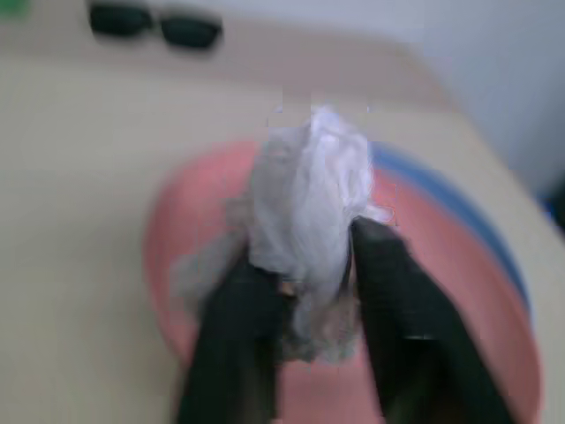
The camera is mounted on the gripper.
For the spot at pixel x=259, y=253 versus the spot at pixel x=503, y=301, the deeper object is the spot at pixel x=503, y=301.
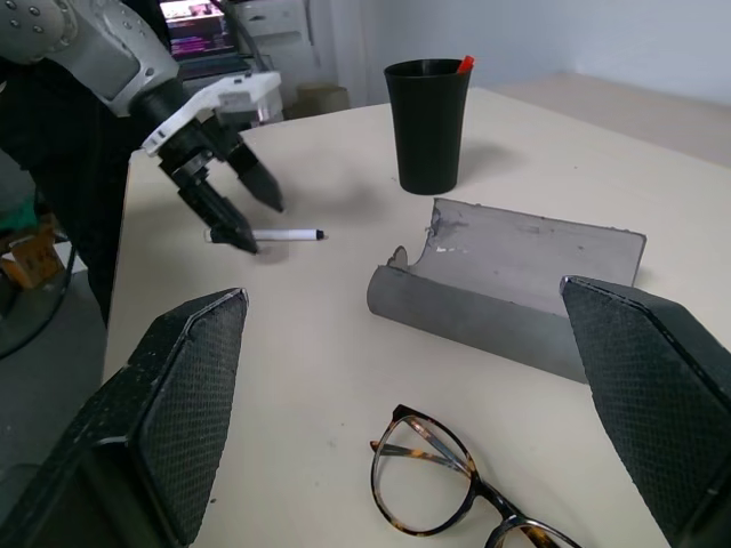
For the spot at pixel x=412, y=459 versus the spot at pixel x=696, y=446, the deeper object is the spot at pixel x=412, y=459.
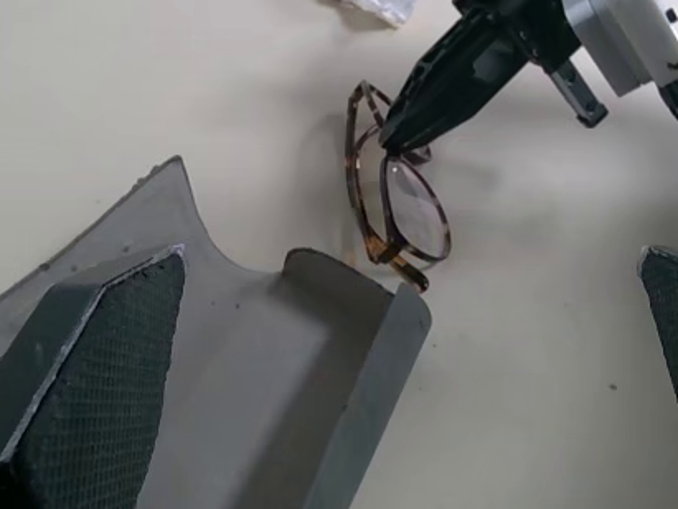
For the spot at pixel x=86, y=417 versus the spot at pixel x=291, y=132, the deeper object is the spot at pixel x=291, y=132.
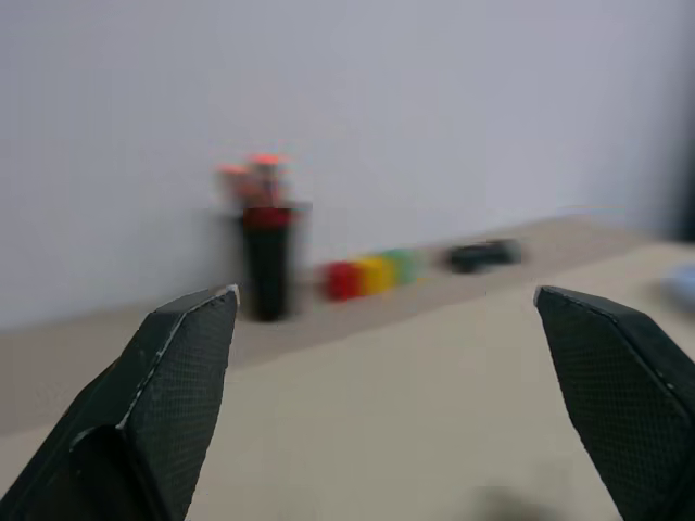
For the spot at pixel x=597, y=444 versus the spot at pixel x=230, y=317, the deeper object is the spot at pixel x=230, y=317.
